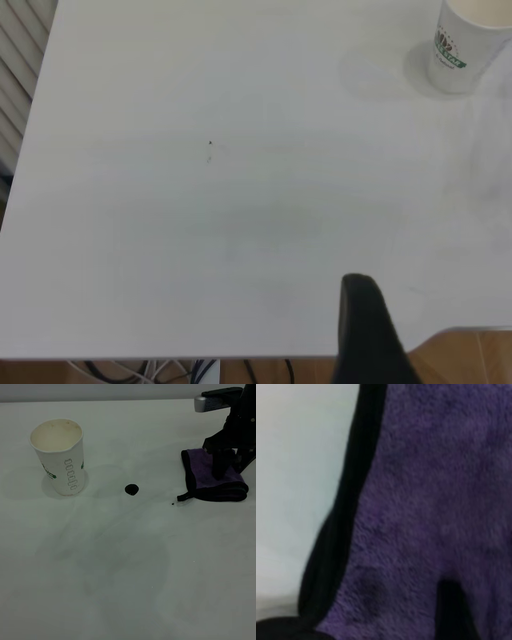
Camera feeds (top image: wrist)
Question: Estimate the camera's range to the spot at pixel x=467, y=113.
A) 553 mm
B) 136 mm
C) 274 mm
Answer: A

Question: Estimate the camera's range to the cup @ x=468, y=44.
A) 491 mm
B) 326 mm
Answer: A

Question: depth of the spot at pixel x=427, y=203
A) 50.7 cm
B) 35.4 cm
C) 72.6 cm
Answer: A

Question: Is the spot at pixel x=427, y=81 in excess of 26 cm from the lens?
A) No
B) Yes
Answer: B

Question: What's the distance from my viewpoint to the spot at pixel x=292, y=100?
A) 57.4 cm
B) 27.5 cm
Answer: A

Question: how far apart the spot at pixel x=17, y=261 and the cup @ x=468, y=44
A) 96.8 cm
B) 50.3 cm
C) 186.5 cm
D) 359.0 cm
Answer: B

